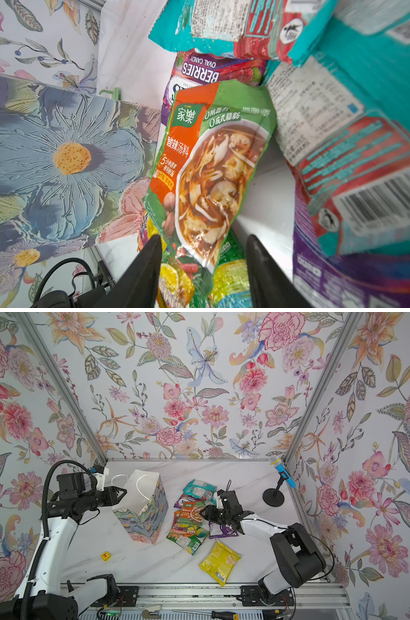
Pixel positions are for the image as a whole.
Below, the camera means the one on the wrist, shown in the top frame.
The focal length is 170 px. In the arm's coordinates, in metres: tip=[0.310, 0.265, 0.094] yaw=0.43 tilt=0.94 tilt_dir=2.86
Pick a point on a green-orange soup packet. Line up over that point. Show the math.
Green-orange soup packet: at (215, 160)
Spot straight below the gripper: (231, 229)
Error right in the picture ≈ -0.017 m
Error up in the picture ≈ 0.043 m
Picture right, in the arm's axes = (cos(yaw), sin(yaw)) = (cos(0.43), sin(0.43)) = (0.909, 0.417)
Picture up, in the arm's axes = (-sin(yaw), cos(yaw)) = (-0.417, 0.909)
Move = error right * picture right + error up * picture up = -0.017 * (0.909, 0.417) + 0.043 * (-0.417, 0.909) = (-0.033, 0.032) m
New position = tip + move = (0.310, 0.265) + (-0.033, 0.032) = (0.277, 0.297) m
Length of the move = sqrt((-0.033)^2 + 0.032^2) = 0.046 m
Lined up before moving (within 0.02 m)? 0.046 >= 0.02, so no
